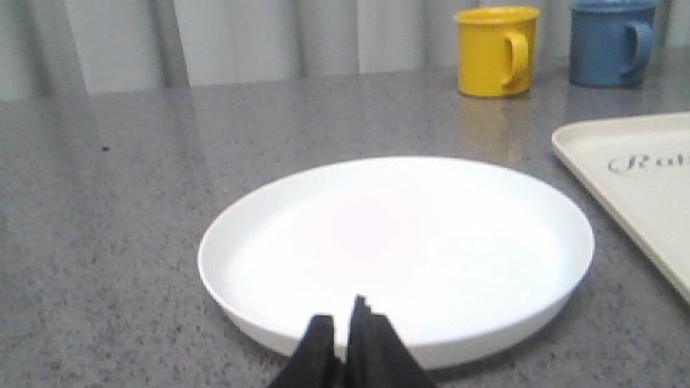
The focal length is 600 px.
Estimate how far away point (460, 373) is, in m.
0.225
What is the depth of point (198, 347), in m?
0.253
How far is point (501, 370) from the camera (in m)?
0.225
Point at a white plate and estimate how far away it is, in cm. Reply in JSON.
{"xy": [395, 248], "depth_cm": 31.3}
